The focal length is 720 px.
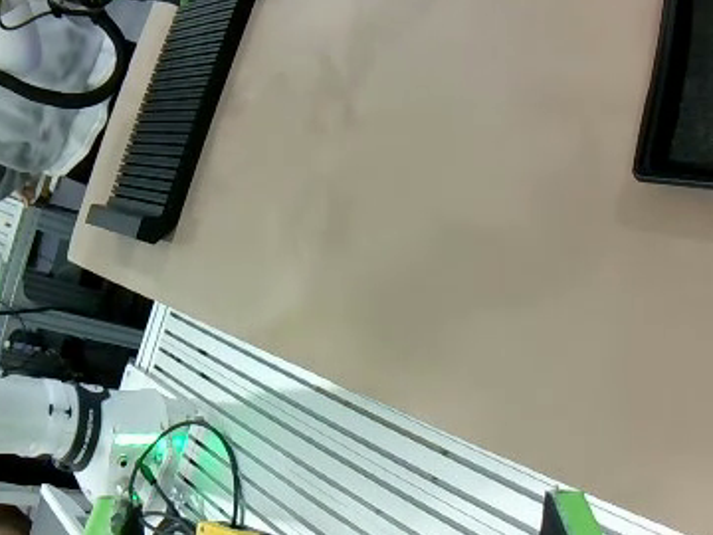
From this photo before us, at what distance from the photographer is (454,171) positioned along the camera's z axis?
0.579 m

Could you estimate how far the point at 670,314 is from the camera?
1.386ft

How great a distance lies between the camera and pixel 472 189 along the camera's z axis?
0.561 m

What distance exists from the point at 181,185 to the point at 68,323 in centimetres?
132.1

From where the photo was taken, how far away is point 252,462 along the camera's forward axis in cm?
88.6

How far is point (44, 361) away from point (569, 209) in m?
2.123

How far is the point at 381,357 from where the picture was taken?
1.910 ft

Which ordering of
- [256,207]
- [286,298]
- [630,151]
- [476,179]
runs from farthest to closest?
[256,207] → [286,298] → [476,179] → [630,151]

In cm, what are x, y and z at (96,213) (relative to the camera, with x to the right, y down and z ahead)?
(-36.4, -7.9, 95.4)

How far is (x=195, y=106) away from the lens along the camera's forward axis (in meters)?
0.870

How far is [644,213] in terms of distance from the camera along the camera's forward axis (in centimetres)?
45.2

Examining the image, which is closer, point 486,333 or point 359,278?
point 486,333

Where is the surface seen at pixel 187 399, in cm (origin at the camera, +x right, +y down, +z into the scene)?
(-25.0, 19.4, 102.1)

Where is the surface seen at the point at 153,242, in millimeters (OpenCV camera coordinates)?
(-250, -32, 857)

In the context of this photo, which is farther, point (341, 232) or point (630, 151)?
point (341, 232)

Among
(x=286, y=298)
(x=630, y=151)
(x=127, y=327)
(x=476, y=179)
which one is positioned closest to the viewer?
(x=630, y=151)

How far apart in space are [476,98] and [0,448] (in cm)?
73.8

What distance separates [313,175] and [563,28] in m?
0.288

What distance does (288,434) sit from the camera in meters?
0.854

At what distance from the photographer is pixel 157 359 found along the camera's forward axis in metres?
1.115

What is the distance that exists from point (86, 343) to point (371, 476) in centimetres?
183.7

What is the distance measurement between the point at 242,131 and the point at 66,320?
1407 millimetres
